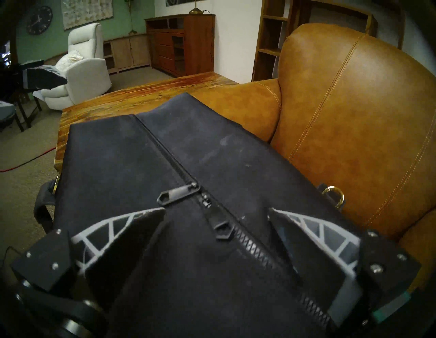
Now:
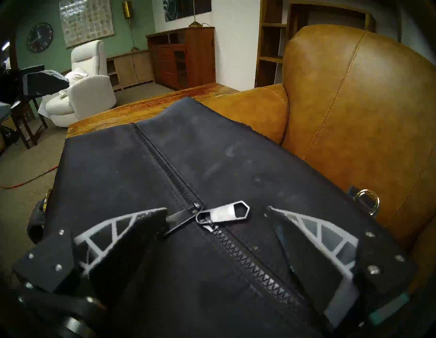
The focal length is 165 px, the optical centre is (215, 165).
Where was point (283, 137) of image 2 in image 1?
[273, 132]
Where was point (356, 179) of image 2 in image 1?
[340, 177]
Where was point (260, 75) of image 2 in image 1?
[259, 66]
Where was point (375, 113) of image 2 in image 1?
[363, 116]
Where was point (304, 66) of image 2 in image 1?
[299, 63]
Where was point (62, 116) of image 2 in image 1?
[57, 99]
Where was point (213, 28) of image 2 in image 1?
[214, 16]
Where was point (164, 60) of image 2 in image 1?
[162, 45]
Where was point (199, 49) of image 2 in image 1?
[199, 36]
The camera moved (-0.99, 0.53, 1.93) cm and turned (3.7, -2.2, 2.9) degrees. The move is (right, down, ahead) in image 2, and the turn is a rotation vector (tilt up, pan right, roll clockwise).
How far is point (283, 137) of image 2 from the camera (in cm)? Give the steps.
Same point in image 1: (273, 132)
Lens distortion: small
With the camera's turn undone = (273, 132) rotated by (-3.7, 2.2, -2.9) degrees = (278, 140)
Shift in x = 278 - 283 = -5 px, too small to triangulate
Estimated depth ≈ 56.5 cm
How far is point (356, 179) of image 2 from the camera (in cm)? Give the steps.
Same point in image 1: (340, 177)
Lens distortion: too large to triangulate
Estimated depth ≈ 37.7 cm
